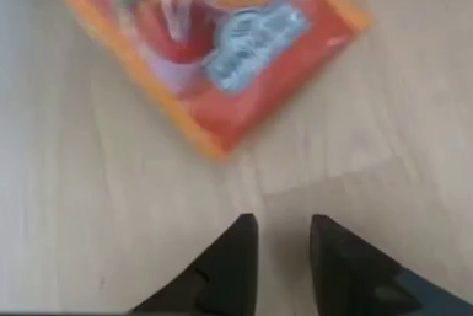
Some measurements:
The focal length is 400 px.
Input: Give the horizontal offset in the image from the fingertips to the sachet at x=208, y=30. (Unit: inches)
Output: 0.9 left
Input: how far in front of the tool tip is the sachet at x=208, y=30, along the approach
(Unit: inches)
Output: 0.8
Input: In the gripper frame, where vertically is the sachet at x=208, y=30 compared with the gripper's line of pointing in inches?
Output: 2.1 up
